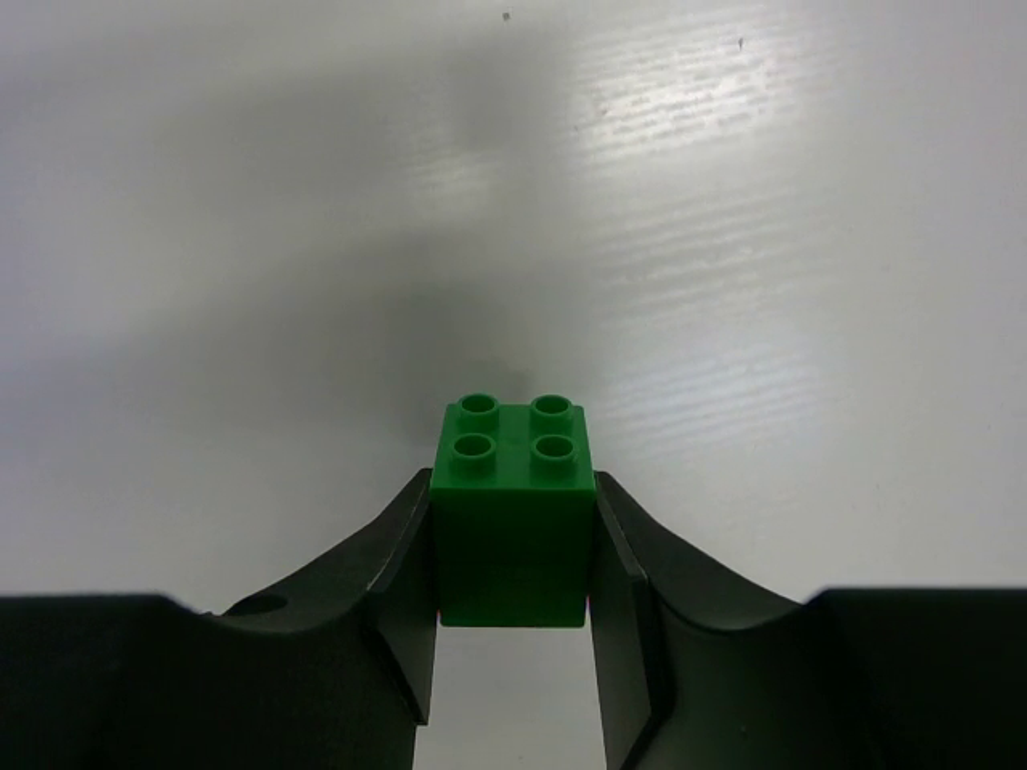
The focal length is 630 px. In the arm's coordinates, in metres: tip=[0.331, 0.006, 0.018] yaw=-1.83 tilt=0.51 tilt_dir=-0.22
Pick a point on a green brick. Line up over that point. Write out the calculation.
Green brick: pixel (511, 477)
Spot straight below the gripper: (513, 484)
Error right in the image ~ 0.000 m
Error up in the image ~ 0.016 m
Image right, in the arm's axes = (cos(yaw), sin(yaw)) = (cos(-1.83), sin(-1.83)) = (-0.256, -0.967)
Image up, in the arm's axes = (-sin(yaw), cos(yaw)) = (0.967, -0.256)
Move = error right * image right + error up * image up = 0.000 * (-0.256, -0.967) + 0.016 * (0.967, -0.256) = (0.015, -0.004) m
Goal = tip + move = (0.331, 0.006) + (0.015, -0.004) = (0.346, 0.002) m
Distance to move = sqrt(0.015**2 + (-0.004)**2) = 0.016 m
Lined up before moving (within 0.02 m)? 0.016 < 0.02, so yes
